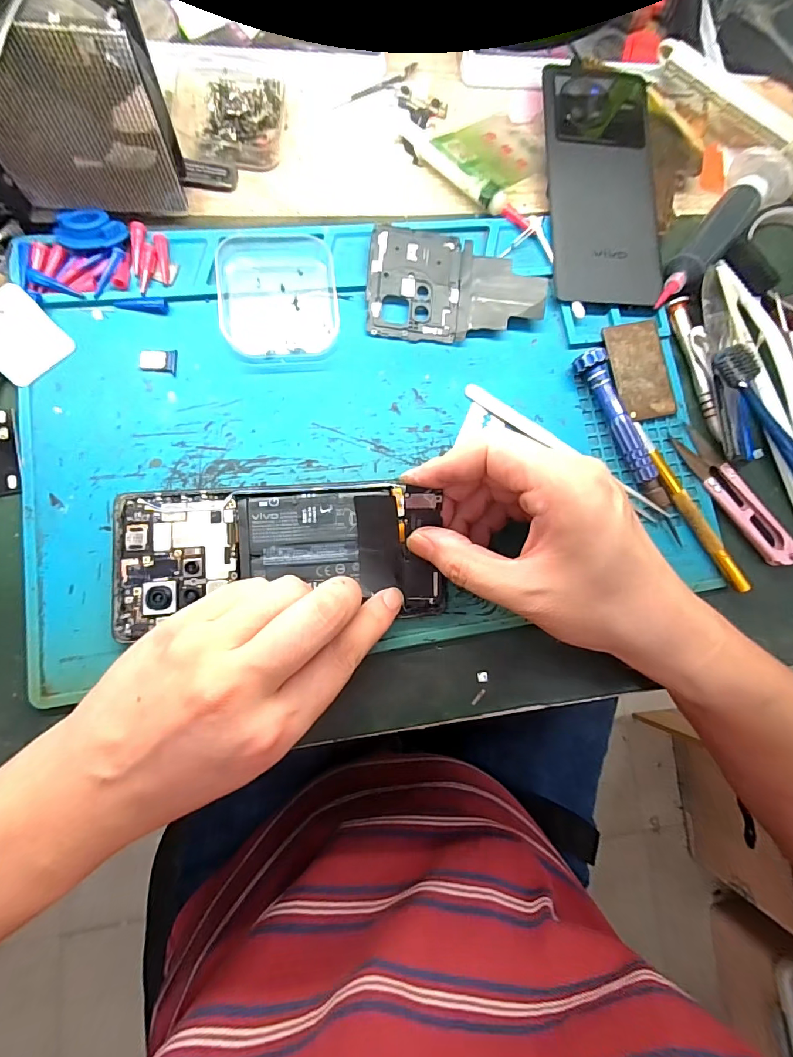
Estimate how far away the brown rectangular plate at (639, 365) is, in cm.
27.1
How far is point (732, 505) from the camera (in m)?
0.260
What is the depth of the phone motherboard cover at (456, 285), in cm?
26.1
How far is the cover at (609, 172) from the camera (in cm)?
27.9
